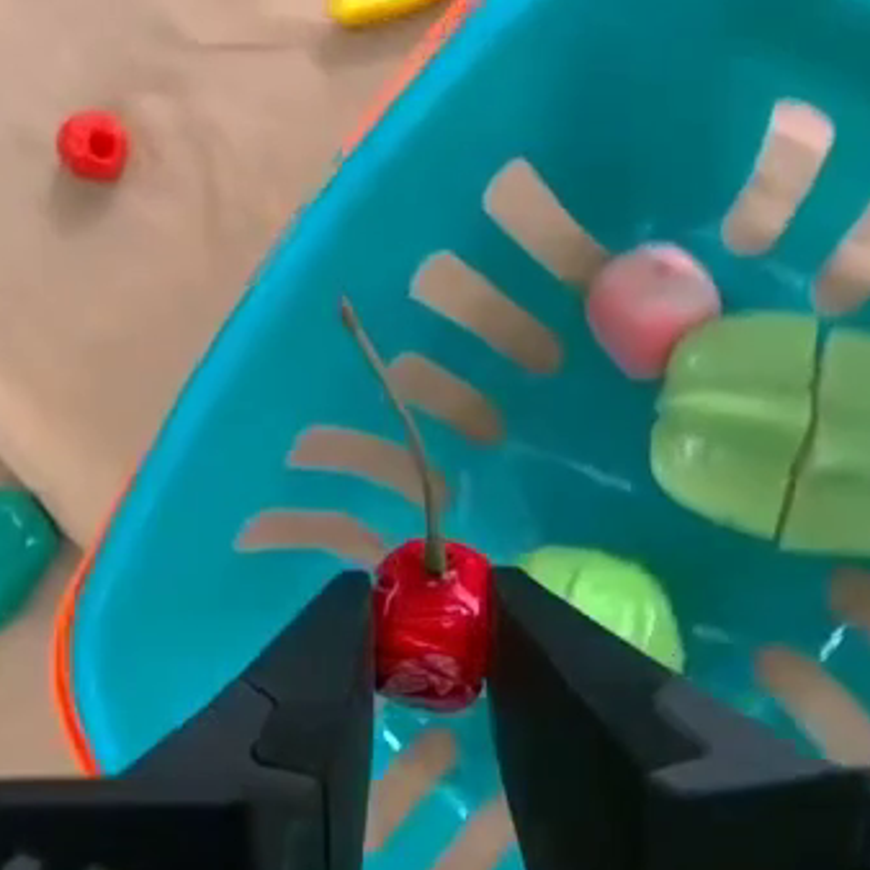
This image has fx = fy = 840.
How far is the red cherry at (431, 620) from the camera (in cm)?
9.8
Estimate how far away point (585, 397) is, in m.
0.237
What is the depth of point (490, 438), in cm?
24.7
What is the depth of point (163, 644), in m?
0.204
